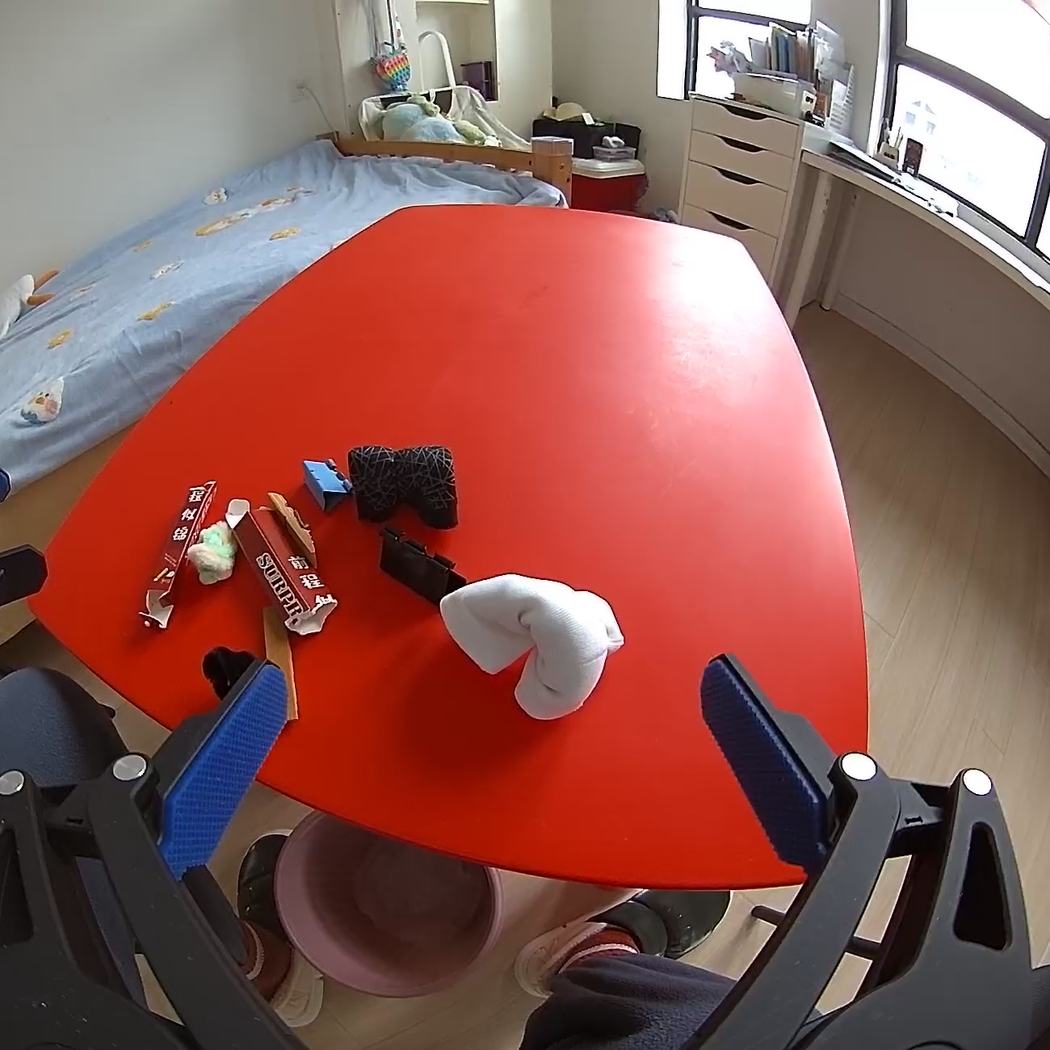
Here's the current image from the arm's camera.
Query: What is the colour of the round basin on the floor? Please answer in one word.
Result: Pink
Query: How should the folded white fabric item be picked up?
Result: Grip a thick fold of the soft fabric gently between the jaws and lift it straight up.
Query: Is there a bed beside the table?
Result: Yes, there is a bed.
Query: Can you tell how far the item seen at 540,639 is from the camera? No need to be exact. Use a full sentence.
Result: The image puts the item seen at 540,639 at a depth of 0.17 meters.
